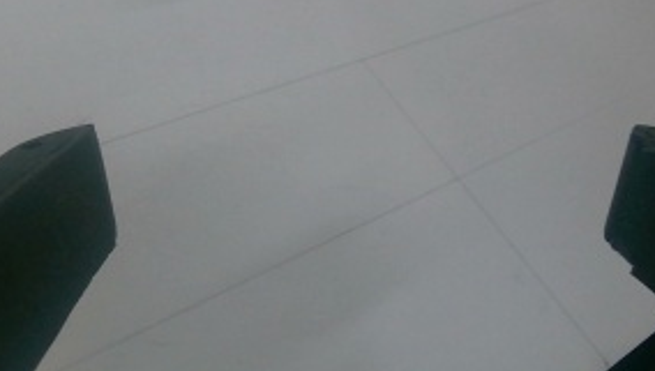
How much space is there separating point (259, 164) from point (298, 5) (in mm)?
125

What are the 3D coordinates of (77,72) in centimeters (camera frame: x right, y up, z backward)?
(-13.0, 5.9, -25.9)

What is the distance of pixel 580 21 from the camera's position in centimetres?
35.1

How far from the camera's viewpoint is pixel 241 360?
194 millimetres

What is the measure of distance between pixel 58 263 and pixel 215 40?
0.238 meters

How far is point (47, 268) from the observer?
0.069m

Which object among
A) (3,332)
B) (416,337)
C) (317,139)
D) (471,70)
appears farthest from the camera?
(471,70)

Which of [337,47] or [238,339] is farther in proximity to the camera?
[337,47]

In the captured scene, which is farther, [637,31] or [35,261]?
[637,31]

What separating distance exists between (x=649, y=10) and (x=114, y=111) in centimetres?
37.9

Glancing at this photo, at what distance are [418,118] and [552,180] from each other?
0.079 metres

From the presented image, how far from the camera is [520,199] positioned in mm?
258

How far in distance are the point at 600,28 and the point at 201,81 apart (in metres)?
0.277

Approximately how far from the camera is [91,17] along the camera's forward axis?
0.282m

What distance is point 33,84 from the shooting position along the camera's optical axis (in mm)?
251

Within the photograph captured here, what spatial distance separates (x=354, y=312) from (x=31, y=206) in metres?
0.162

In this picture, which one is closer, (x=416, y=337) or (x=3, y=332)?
(x=3, y=332)

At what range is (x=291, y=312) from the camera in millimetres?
207

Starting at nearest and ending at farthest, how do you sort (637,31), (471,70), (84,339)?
1. (84,339)
2. (471,70)
3. (637,31)

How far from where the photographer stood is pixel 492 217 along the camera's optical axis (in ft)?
0.817

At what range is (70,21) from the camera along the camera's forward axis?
0.278m

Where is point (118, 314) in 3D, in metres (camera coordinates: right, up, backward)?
(-0.082, -0.051, -0.196)

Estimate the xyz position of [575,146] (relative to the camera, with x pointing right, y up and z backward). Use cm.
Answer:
(14.1, 2.2, -28.4)
